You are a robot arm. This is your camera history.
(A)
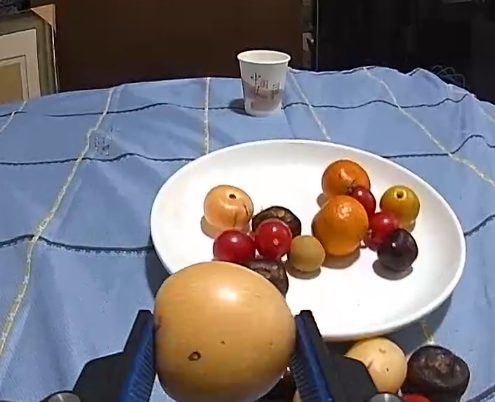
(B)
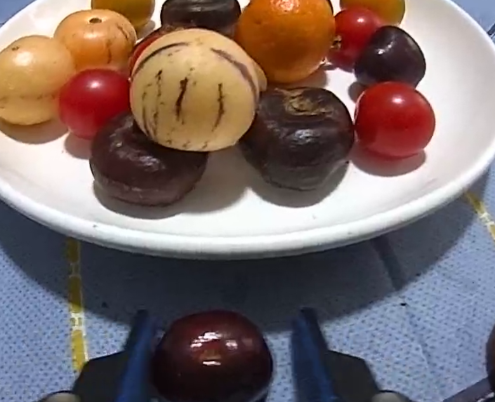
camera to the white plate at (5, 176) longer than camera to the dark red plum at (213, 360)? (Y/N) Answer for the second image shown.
Y
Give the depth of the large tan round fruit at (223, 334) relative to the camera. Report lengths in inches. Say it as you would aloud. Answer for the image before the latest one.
four inches
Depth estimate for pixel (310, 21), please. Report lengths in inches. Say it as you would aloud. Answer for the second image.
seven inches
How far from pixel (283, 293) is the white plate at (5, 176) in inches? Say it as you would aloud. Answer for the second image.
four inches
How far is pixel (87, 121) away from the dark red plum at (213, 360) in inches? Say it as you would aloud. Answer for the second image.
four inches
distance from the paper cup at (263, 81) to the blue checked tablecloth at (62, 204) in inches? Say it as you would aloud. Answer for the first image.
twelve inches
